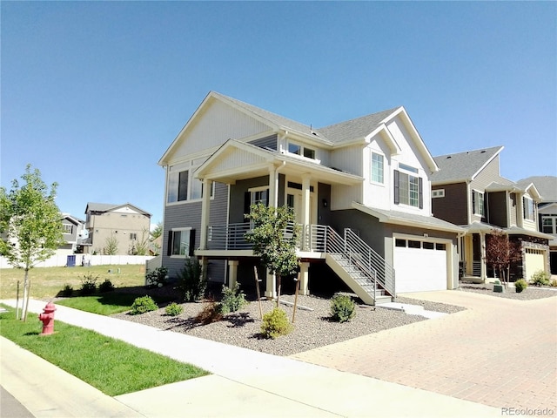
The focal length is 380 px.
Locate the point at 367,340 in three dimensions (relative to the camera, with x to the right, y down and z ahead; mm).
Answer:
(2126, 3143, 9172)

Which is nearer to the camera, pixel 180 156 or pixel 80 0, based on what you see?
pixel 80 0

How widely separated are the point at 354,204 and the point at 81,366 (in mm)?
12653

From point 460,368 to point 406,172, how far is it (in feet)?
49.1

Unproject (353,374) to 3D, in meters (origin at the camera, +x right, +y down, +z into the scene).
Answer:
(1.28, 2.81, 6.52)

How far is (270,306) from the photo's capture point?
12703 mm

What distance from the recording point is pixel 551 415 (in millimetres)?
4883

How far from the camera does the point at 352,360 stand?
743 centimetres

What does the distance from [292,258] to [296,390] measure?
5303 mm

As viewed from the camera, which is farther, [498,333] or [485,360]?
[498,333]

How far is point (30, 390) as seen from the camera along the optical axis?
6012mm

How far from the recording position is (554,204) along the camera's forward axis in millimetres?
37000

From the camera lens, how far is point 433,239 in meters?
19.8

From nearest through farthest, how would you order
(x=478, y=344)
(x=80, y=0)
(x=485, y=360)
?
1. (x=485, y=360)
2. (x=478, y=344)
3. (x=80, y=0)

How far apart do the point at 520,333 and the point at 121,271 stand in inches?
1348

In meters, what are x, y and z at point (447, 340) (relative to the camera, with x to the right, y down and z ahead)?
(4.05, 3.16, 9.21)

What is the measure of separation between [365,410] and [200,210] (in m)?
16.3

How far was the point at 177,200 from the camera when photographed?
22.0m

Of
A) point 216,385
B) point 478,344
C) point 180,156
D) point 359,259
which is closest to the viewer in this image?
point 216,385

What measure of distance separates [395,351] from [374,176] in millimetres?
11350

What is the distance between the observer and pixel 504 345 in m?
8.92

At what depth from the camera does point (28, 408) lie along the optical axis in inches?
206

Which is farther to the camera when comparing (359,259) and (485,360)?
(359,259)
